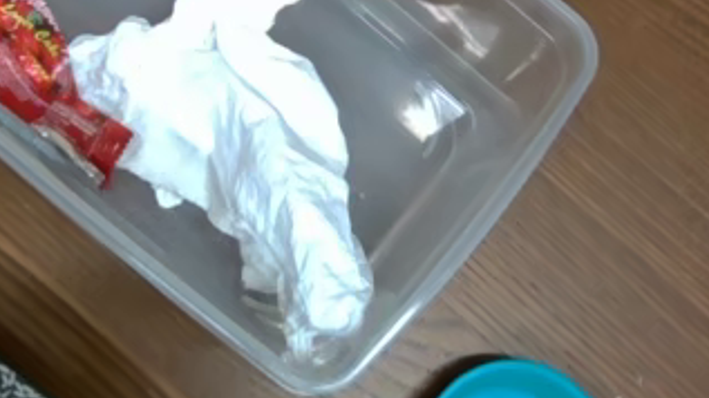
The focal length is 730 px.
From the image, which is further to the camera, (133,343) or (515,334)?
(515,334)

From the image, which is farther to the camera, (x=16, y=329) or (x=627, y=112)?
(x=627, y=112)

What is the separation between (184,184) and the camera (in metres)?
0.340

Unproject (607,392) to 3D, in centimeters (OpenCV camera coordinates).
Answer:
(13.2, 10.3, 39.9)

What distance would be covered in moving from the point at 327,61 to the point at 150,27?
3.85 inches

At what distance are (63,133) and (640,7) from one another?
1.067ft

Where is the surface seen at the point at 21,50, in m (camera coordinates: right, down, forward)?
(-0.160, -0.072, 0.336)

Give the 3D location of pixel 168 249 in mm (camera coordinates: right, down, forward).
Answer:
(-94, 25, 357)

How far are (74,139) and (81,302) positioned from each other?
82 mm

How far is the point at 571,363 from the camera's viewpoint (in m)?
0.398

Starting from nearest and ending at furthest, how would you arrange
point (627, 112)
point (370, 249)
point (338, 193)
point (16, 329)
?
point (338, 193) < point (16, 329) < point (370, 249) < point (627, 112)

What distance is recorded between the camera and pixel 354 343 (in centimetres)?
30.9

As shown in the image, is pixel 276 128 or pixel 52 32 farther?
pixel 52 32

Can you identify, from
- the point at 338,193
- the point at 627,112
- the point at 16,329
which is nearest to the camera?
the point at 338,193

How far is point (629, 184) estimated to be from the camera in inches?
16.66

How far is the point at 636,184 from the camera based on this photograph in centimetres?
42.4

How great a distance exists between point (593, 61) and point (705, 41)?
0.181m

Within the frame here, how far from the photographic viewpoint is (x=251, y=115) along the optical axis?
1.059 ft

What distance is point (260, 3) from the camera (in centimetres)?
36.4

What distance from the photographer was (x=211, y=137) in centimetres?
33.3

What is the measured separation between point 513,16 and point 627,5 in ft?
0.495

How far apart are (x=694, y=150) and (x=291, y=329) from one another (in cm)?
26.5

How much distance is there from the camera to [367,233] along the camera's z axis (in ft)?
1.263
